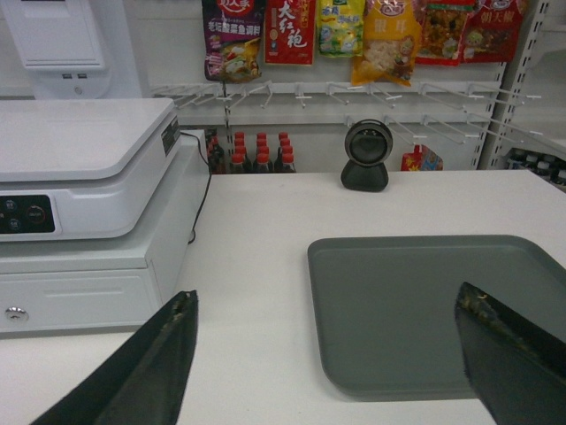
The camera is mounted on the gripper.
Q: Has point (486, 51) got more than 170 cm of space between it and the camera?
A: no
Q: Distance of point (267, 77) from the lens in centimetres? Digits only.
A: 107.4
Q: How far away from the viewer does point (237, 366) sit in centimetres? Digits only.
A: 36.6
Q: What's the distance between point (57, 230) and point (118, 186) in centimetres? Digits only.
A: 6.8
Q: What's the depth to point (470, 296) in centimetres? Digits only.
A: 9.5
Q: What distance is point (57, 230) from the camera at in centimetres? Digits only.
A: 32.8
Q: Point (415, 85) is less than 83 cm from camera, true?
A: no
